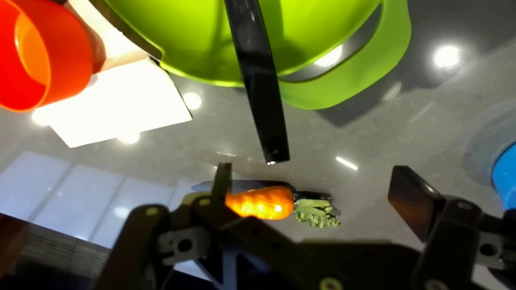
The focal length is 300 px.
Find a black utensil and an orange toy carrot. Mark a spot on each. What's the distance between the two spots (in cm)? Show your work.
Black utensil: pixel (260, 88), depth ≈ 18.3 cm
Orange toy carrot: pixel (260, 202), depth ≈ 34.5 cm
Difference in the image plane ≈ 10.2 cm
Depth difference = 34.5 − 18.3 = 16.2 cm
Straight-line distance = √(difference in the image plane² + depth difference²) = √(10.2² + 16.2²) = 19.1 cm
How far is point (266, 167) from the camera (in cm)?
36.1
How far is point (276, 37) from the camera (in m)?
0.217
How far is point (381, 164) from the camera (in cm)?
34.7
